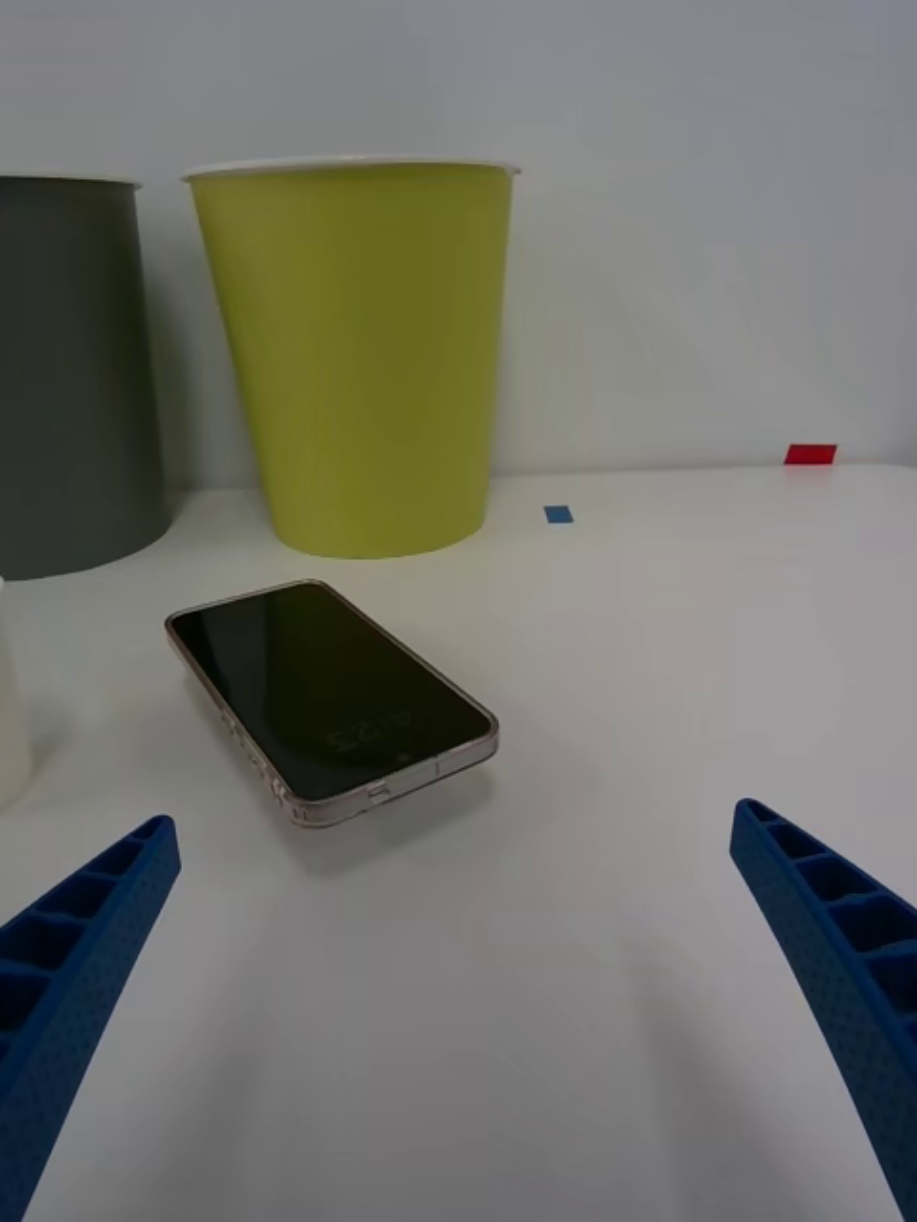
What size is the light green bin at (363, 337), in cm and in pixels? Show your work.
Physical size: about 22.9 cm
Edges: (350, 159), (350, 556)
Size in the image = 556 - 159 = 397 px
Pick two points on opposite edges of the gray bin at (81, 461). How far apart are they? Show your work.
Physical size: about 23.0 cm
Edges: (84, 180), (84, 568)
Size in the image = 568 - 180 = 388 px
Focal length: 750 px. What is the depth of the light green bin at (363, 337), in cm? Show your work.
Depth = focal length * physical size / size in the image = 750 * 22.9 / 397 = 43.3 cm
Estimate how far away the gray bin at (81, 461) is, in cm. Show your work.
Depth = focal length * physical size / size in the image = 750 * 23.0 / 388 = 44.5 cm
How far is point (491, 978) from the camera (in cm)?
21.8
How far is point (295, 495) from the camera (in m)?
0.491
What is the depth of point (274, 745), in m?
0.254
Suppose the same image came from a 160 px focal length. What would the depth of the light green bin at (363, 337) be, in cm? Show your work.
Depth = focal length * physical size / size in the image = 160 * 22.9 / 397 = 9.2 cm
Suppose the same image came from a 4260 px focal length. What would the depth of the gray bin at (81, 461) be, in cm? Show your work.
Depth = focal length * physical size / size in the image = 4260 * 23.0 / 388 = 252.5 cm
